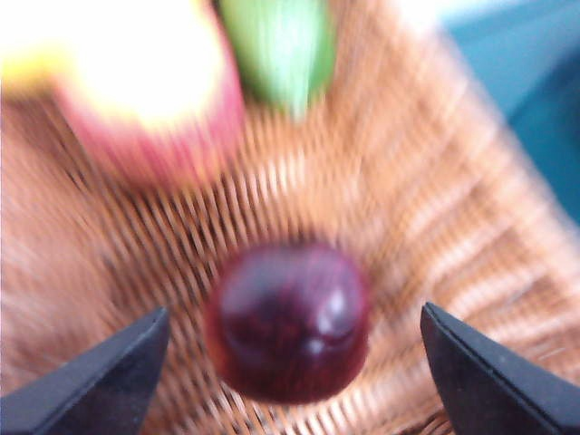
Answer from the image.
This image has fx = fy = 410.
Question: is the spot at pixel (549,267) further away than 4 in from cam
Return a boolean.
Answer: true

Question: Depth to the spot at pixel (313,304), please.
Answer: 5.2 in

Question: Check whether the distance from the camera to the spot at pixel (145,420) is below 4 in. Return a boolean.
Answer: false

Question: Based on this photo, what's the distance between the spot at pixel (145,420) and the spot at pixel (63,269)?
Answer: 2.8 in

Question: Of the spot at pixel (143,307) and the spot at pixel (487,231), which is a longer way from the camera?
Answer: the spot at pixel (143,307)

